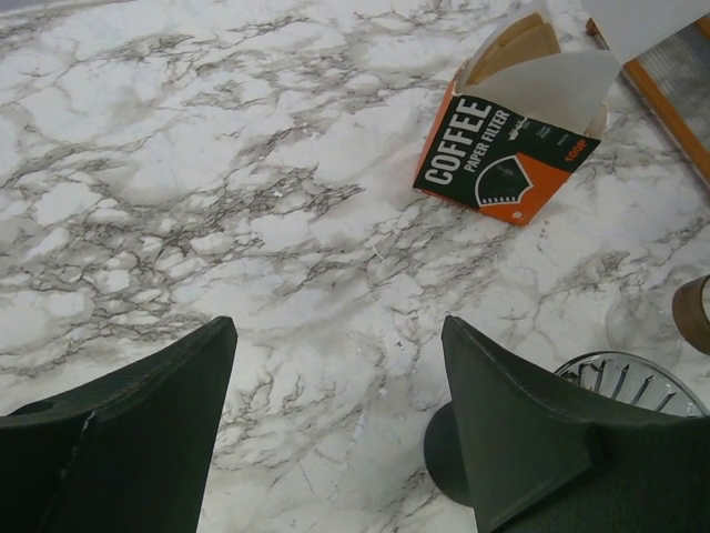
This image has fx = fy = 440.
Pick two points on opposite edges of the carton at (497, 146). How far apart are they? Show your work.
True size ≈ 17.8 cm
Edge pixels: (456, 201), (570, 52)
Size in pixels = √((570 − 456)² + (201 − 52)²) = 188 px
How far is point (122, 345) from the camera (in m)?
0.376
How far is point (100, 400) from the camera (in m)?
0.079
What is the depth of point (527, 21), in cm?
32.5
